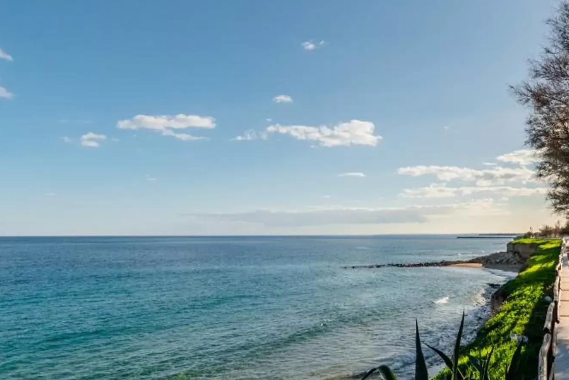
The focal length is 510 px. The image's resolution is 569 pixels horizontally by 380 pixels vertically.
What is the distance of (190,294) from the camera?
118 feet

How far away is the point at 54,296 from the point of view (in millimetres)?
37583

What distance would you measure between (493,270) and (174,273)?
35748mm

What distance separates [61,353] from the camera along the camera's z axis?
1877cm

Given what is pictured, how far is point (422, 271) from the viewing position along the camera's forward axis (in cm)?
5606

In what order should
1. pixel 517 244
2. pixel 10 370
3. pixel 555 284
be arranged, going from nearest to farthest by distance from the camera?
pixel 555 284 → pixel 10 370 → pixel 517 244

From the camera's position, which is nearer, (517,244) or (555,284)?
(555,284)

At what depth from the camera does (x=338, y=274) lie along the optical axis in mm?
54708

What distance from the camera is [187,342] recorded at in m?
19.1

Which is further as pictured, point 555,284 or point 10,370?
point 10,370

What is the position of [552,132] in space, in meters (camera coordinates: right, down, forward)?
(5.89, -1.26, 10.28)

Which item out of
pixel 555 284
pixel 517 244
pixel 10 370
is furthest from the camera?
pixel 517 244

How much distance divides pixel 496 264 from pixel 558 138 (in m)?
52.9

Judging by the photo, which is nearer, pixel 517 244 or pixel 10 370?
pixel 10 370

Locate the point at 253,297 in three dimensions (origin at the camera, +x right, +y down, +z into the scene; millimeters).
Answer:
(-1601, 6993, 32956)

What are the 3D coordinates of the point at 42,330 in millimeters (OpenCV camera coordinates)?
(-9896, 6140, 23773)

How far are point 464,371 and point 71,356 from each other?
1536cm

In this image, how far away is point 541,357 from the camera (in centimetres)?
389

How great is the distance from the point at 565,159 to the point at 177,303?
2551cm

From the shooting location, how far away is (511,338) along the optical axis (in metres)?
9.31

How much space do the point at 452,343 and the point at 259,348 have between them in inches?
258

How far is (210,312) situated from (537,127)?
20121 millimetres

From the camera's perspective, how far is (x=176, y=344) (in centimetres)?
1892
